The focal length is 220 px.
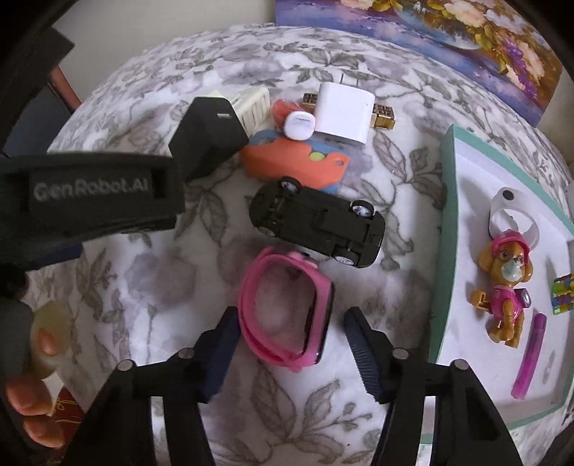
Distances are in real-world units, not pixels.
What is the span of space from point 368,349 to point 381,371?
0.047 ft

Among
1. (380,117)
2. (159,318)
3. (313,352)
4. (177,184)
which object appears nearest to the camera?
(177,184)

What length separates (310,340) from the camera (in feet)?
0.334

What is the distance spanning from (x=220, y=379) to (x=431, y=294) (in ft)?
0.431

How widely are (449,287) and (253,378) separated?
0.404 ft

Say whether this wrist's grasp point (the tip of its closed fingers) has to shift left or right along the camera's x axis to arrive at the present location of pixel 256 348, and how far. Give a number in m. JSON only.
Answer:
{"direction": "left", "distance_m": 0.019}

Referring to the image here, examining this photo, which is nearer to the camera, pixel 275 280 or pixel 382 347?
pixel 382 347

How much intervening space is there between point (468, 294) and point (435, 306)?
40 mm

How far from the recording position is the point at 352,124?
5.16 inches

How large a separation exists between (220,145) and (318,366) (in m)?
0.140

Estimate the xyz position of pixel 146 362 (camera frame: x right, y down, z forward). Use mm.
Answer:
(-102, 78, 118)

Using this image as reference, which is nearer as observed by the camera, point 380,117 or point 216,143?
point 216,143

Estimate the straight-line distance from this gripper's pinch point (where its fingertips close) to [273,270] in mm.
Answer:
29

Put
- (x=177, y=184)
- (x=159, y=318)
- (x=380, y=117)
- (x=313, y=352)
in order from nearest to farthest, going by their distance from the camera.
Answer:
1. (x=177, y=184)
2. (x=313, y=352)
3. (x=159, y=318)
4. (x=380, y=117)

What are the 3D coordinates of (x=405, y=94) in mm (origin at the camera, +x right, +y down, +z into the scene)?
(125, -173, 170)

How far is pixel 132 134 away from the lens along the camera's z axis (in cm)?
18.3

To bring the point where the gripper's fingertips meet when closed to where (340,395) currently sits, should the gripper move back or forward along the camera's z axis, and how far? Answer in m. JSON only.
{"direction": "back", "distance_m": 0.020}

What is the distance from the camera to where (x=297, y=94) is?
0.585 ft

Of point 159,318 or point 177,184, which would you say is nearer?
point 177,184

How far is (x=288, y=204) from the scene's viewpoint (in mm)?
119

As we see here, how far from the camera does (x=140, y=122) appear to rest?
18.8 centimetres

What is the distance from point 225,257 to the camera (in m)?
0.136

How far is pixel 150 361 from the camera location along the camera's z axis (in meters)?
0.118

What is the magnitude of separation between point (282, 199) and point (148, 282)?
0.365ft

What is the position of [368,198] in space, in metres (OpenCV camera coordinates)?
(0.053, -0.037, 0.142)

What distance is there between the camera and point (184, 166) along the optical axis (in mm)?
132

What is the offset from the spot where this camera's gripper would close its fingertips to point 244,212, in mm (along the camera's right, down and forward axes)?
(-32, -64, 15)
